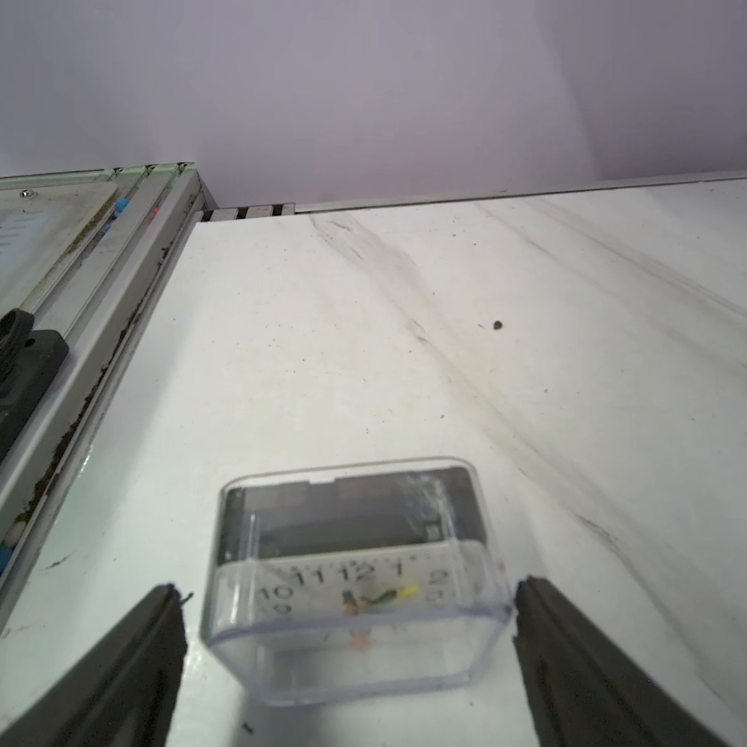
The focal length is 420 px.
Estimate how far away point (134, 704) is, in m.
0.082
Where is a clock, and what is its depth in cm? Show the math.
Position in the image: (359, 600)
Endpoints: (206, 597), (501, 566)
Span in pixels = sqrt((501 - 206)**2 + (597 - 566)**2) = 297 px
True span ~ 5.8 cm
Depth = focal length * true span / span in pixels = 420 * 5.8 / 297 = 8.2 cm
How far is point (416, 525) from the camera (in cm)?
8.4
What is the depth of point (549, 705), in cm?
7.8
